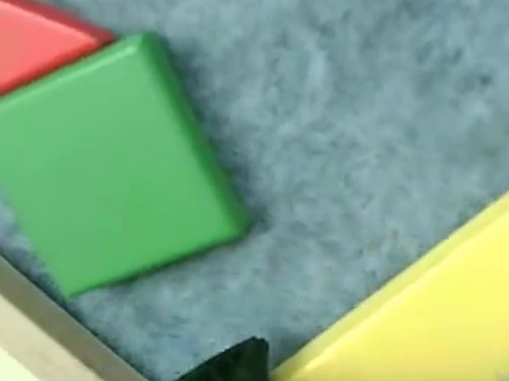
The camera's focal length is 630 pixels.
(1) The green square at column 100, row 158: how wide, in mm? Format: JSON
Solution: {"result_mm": 35}
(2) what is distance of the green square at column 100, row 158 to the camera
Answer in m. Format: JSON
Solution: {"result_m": 0.103}
